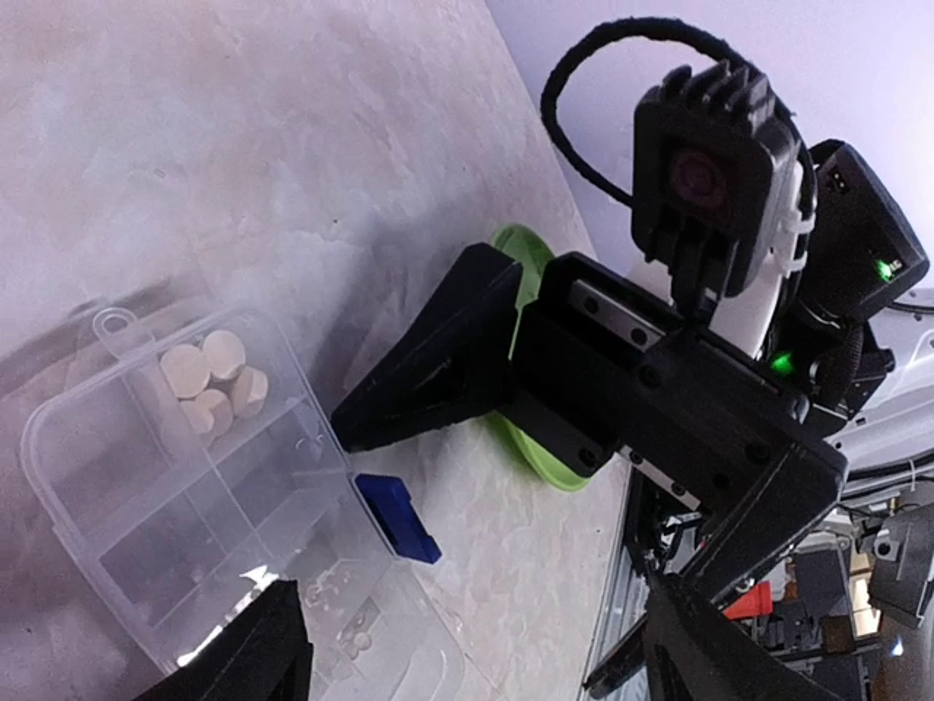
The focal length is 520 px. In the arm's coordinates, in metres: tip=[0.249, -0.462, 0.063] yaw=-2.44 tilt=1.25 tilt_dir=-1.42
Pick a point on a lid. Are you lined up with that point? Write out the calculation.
Lid: pixel (180, 525)
Where the gripper would land if lowered straight down: (294, 599)
Offset right in the image ~ -0.036 m
Offset up in the image ~ 0.013 m
Image right, in the arm's axes = (cos(yaw), sin(yaw)) = (cos(-2.44), sin(-2.44)) = (-0.764, -0.645)
Image up, in the arm's axes = (-sin(yaw), cos(yaw)) = (0.645, -0.764)
Move = offset right * image right + offset up * image up = -0.036 * (-0.764, -0.645) + 0.013 * (0.645, -0.764) = (0.036, 0.013) m
New position = tip + move = (0.249, -0.462) + (0.036, 0.013) = (0.285, -0.449) m
Distance to move = sqrt(0.036**2 + 0.013**2) = 0.038 m
Lined up (within 0.02 m)? 0.038 >= 0.02, so no
